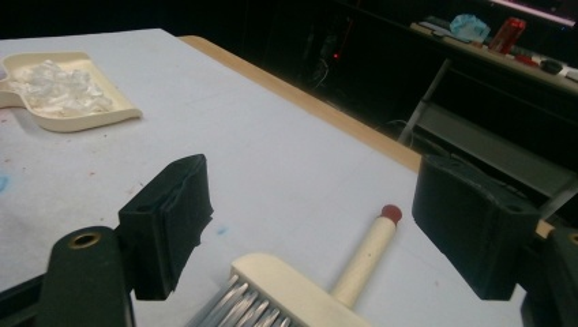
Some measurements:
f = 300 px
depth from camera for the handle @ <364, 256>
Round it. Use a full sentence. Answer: Looking through the camera, the handle @ <364, 256> is about 26 centimetres away.
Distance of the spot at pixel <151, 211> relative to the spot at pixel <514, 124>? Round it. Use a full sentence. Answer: The distance of the spot at pixel <514, 124> from the spot at pixel <151, 211> is about 176 centimetres.
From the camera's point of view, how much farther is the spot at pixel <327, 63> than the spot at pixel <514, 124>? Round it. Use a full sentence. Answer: The depth gap between the spot at pixel <514, 124> and the farther spot at pixel <327, 63> is 61 centimetres.
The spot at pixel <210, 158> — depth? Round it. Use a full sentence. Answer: The distance between the lens and the spot at pixel <210, 158> is 34 centimetres.
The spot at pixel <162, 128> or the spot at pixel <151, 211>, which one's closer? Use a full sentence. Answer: Of the two, the spot at pixel <151, 211> and the spot at pixel <162, 128>, the one nearest the camera is the spot at pixel <151, 211>.
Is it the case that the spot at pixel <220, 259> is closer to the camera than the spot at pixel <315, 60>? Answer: yes
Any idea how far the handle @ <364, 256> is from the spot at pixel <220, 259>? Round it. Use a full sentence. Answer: Measured in 3D, the distance from the handle @ <364, 256> to the spot at pixel <220, 259> is 12 centimetres.
